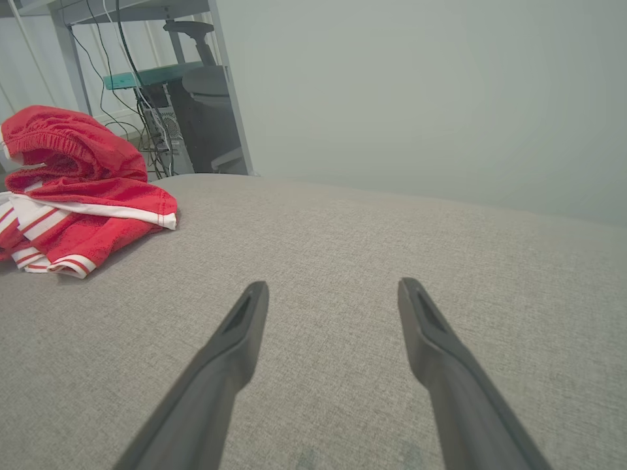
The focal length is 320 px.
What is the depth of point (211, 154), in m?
1.296
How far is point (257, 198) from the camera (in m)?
0.427
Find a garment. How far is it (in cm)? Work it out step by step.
Location: (66, 196)
Edges: (5, 179), (173, 229)
Size in pixels = √((173 - 5)² + (229 - 179)²) = 175 px
Actual size ≈ 17.8 cm
Depth = focal length · actual size / size in pixels = 320 · 17.8 / 175 = 32.5 cm
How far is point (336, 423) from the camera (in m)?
0.160
